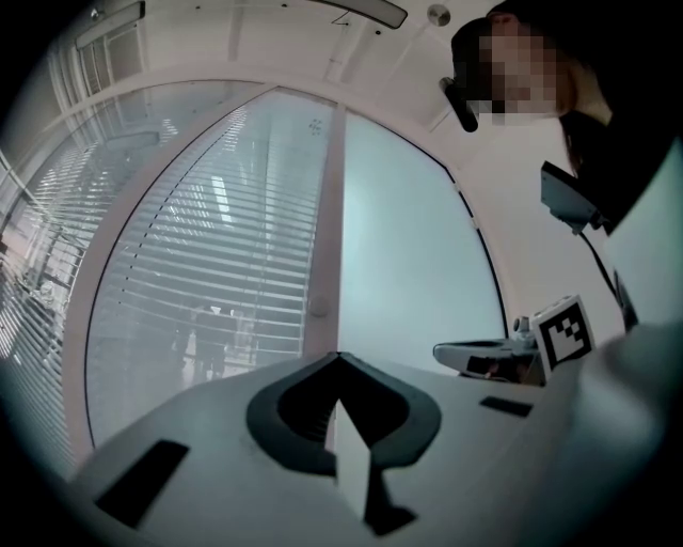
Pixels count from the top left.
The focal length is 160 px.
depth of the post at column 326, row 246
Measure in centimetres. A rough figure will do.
31 centimetres.
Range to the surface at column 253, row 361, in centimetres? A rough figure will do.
20 centimetres.
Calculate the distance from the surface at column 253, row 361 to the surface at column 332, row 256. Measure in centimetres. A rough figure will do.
22 centimetres.
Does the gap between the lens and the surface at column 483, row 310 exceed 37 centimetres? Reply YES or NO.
YES.
